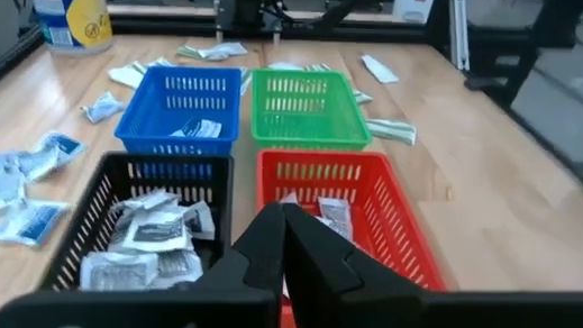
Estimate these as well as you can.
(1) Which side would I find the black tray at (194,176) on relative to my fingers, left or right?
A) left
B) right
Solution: A
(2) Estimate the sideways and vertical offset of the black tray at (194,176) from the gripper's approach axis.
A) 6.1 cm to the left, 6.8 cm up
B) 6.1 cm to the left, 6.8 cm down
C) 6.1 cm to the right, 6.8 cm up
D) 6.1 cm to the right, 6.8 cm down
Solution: B
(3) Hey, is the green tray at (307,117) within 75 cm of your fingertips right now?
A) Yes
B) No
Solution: A
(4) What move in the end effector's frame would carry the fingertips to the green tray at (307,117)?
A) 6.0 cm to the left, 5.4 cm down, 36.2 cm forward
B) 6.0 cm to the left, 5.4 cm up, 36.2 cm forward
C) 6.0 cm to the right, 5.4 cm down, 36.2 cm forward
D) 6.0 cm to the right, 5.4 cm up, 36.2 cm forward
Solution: C
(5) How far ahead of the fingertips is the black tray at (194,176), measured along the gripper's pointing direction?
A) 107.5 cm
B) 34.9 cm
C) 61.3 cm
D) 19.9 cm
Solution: D
